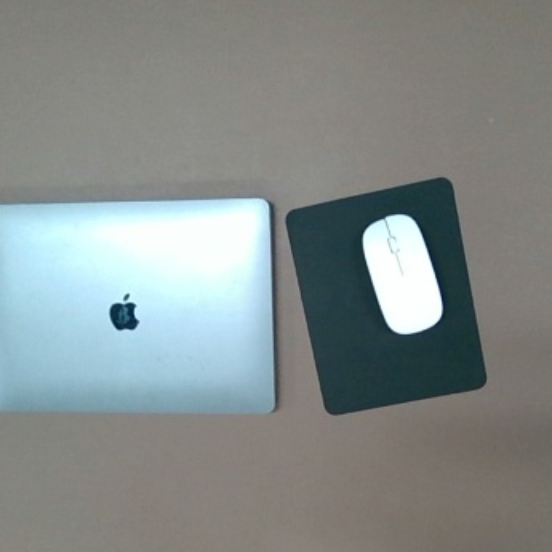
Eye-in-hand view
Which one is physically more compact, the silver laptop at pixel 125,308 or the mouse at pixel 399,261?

mouse

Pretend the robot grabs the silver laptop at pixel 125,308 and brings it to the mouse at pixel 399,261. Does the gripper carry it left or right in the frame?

right

